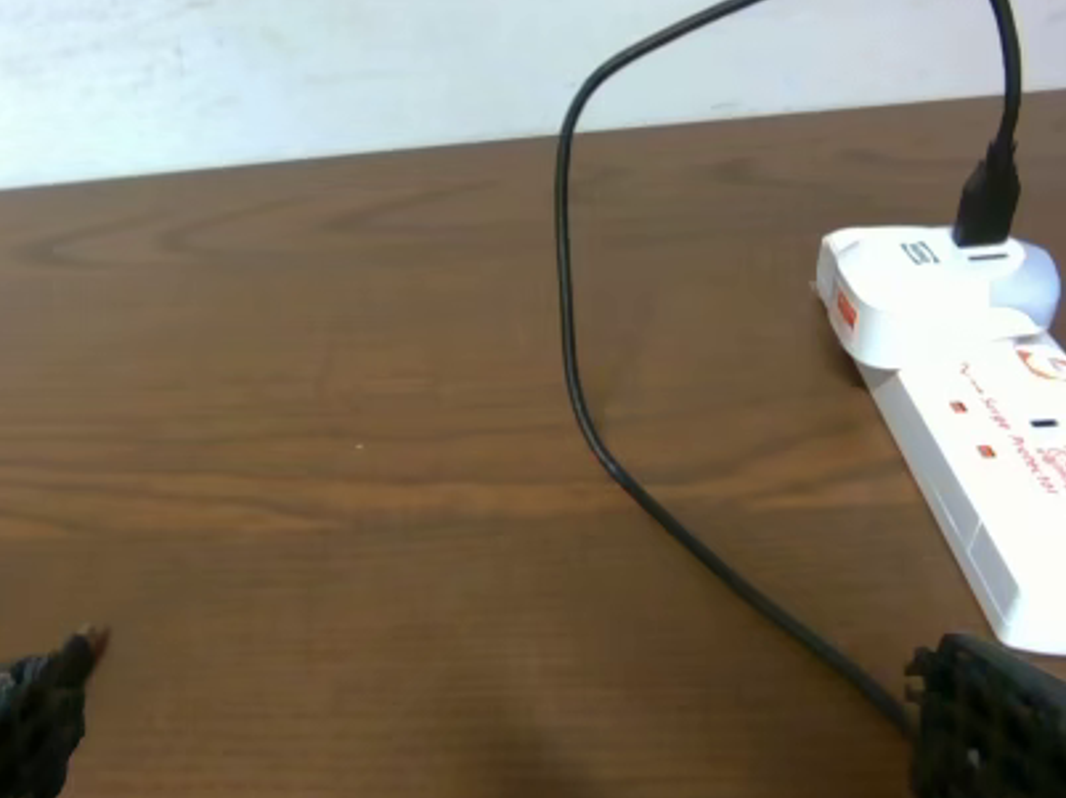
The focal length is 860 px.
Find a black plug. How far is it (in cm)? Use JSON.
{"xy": [993, 184], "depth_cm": 28.6}
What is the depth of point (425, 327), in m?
0.41
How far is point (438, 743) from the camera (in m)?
0.24
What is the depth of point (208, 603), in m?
0.29
